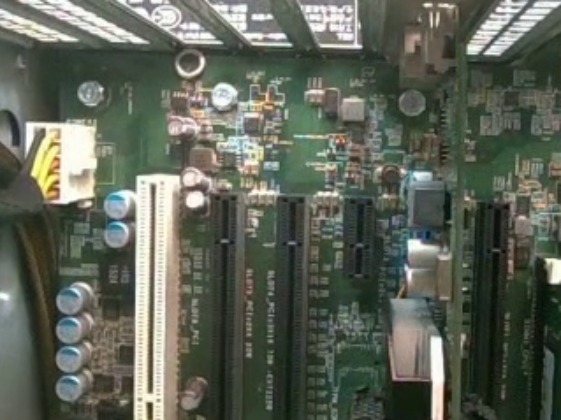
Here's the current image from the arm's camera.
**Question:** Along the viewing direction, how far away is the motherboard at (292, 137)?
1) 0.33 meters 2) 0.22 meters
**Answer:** 2) 0.22 meters

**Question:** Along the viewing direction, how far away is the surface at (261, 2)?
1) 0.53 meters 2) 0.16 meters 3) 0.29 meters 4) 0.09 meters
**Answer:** 2) 0.16 meters

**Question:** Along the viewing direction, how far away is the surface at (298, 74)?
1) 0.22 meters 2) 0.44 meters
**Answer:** 1) 0.22 meters

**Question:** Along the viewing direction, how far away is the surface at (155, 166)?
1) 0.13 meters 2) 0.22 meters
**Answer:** 2) 0.22 meters

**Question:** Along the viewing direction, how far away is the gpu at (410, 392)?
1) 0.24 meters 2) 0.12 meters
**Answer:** 2) 0.12 meters

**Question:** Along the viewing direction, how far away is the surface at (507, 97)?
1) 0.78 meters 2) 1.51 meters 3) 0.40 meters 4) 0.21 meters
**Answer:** 4) 0.21 meters

